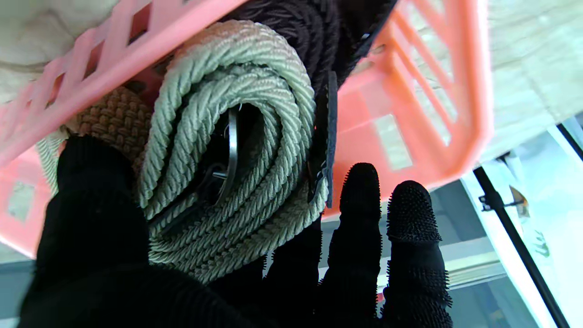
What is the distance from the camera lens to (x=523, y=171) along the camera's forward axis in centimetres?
137.7

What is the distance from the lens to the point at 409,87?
0.15 meters

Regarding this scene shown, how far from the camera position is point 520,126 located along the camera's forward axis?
279mm

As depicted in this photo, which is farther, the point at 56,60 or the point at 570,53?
the point at 570,53

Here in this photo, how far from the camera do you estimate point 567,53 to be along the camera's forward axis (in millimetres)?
180

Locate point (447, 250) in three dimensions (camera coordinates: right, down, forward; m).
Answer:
(0.339, 0.163, 0.517)

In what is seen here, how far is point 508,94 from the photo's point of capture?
0.22 m

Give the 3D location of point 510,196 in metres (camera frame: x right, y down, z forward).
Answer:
(1.181, 0.122, 1.287)

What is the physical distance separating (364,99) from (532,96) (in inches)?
7.44

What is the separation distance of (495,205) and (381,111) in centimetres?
52.7

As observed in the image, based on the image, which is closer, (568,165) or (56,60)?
(56,60)

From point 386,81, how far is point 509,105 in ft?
0.55

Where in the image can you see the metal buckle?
(232, 151)

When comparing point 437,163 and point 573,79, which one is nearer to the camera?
point 437,163

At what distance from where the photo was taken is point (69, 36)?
0.11 metres

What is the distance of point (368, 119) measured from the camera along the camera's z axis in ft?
0.52

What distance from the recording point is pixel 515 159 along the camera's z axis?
1393mm

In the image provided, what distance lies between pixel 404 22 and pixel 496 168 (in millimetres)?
1617

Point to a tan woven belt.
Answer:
(114,118)
